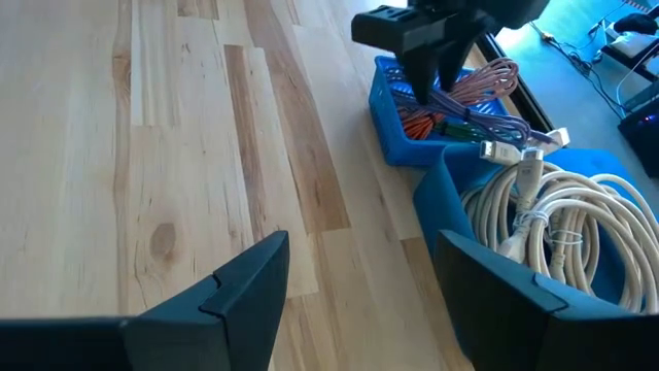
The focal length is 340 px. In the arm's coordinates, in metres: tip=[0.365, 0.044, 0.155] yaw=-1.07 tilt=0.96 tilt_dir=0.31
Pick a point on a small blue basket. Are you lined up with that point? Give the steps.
Small blue basket: pixel (408, 153)
Where the gripper would land if it went straight down: (291, 329)
Offset right in the image ≈ 0.099 m
Offset up in the image ≈ 0.160 m
Image right, in the arm's axes = (cos(yaw), sin(yaw)) = (cos(-1.07), sin(-1.07)) = (0.480, -0.877)
Image up, in the arm's axes = (-sin(yaw), cos(yaw)) = (0.877, 0.480)
Move = offset right · image right + offset up · image up = 0.099 · (0.480, -0.877) + 0.160 · (0.877, 0.480) = (0.188, -0.010) m
Goal = tip + move = (0.365, 0.044) + (0.188, -0.010) = (0.553, 0.034) m
Distance to move = √(0.188² + (-0.010)²) = 0.188 m
Lined up (within 0.02 m)? 0.188 ≥ 0.02, so no
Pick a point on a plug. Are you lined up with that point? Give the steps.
Plug: pixel (499, 153)
Where the gripper would land if it went straight down: (291, 329)
Offset right in the image ≈ 0.170 m
Offset up in the image ≈ 0.145 m
Image right, in the arm's axes = (cos(yaw), sin(yaw)) = (cos(-1.07), sin(-1.07)) = (0.480, -0.877)
Image up, in the arm's axes = (-sin(yaw), cos(yaw)) = (0.877, 0.480)
Move = offset right · image right + offset up · image up = 0.170 · (0.480, -0.877) + 0.145 · (0.877, 0.480) = (0.209, -0.079) m
Goal = tip + move = (0.365, 0.044) + (0.209, -0.079) = (0.574, -0.035) m
Distance to move = √(0.209² + (-0.079)²) = 0.223 m
Lined up (within 0.02 m)? 0.223 ≥ 0.02, so no
